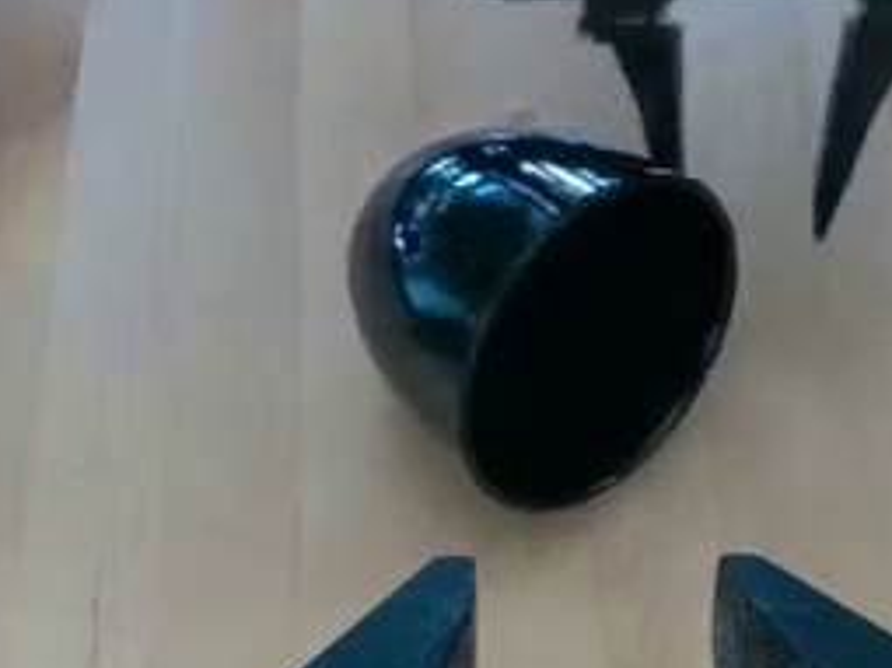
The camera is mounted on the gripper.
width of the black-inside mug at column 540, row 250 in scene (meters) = 0.121
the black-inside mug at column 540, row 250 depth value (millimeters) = 300
